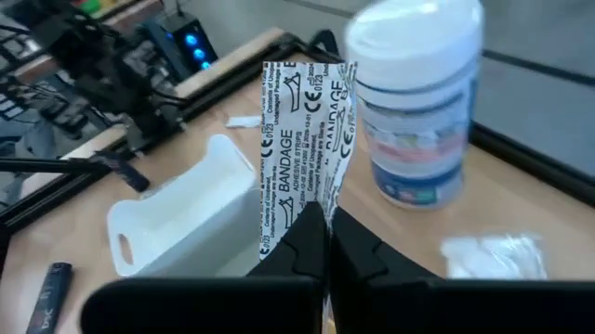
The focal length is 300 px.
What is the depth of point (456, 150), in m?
0.29
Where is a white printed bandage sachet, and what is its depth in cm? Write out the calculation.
Pixel: (309, 105)
Opposite edges: (261, 160), (348, 161)
Size in pixels = √((348 − 261)² + (161 − 160)²) = 87 px
Real size ≈ 2.9 cm
Distance from the camera = focal length × real size / size in pixels = 300 × 2.9 / 87 = 10.0 cm
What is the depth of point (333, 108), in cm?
9.5
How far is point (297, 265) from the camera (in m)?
0.06
